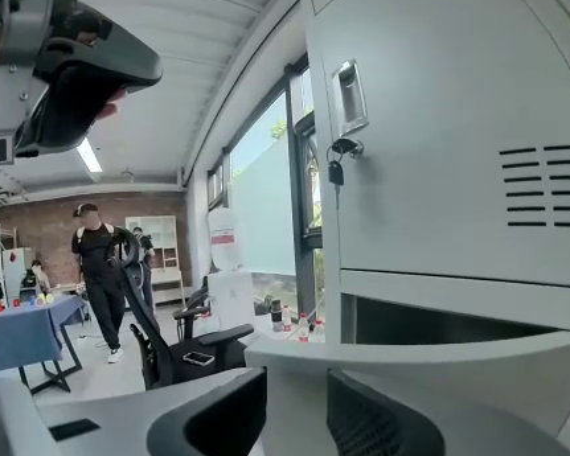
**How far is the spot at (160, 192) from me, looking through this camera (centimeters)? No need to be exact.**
381 centimeters

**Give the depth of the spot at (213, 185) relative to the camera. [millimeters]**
3492 millimeters

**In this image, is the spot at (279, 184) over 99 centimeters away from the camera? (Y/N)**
Y

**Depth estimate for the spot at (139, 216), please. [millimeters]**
3587 millimeters

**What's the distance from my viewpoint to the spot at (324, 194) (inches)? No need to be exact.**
10 inches

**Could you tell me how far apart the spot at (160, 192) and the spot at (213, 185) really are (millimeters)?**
1300 millimeters

